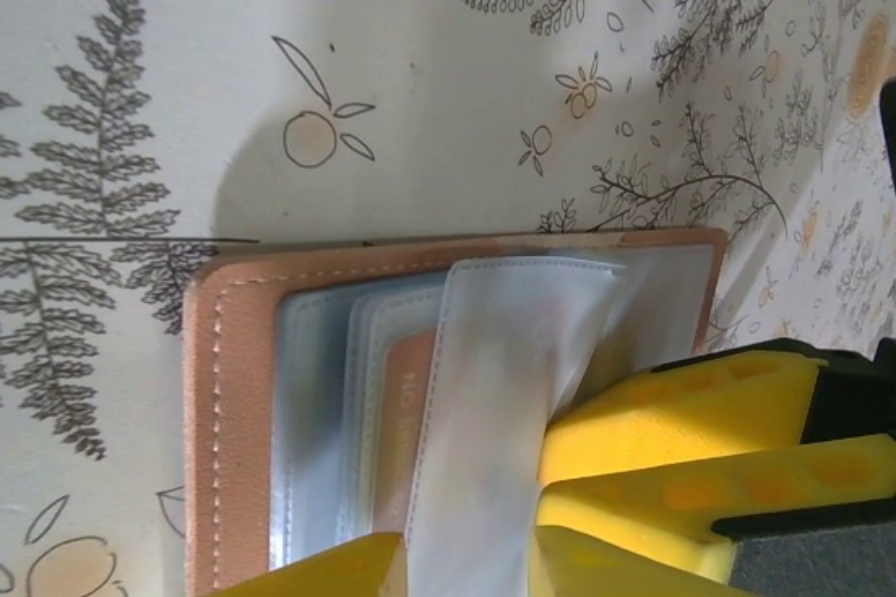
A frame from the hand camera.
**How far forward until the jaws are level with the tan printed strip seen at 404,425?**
2.3 cm more.

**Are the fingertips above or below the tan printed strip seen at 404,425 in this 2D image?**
The fingertips appear below the tan printed strip seen at 404,425 in the 2D image.

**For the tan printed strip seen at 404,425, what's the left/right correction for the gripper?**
About 1.1 cm left, I think.

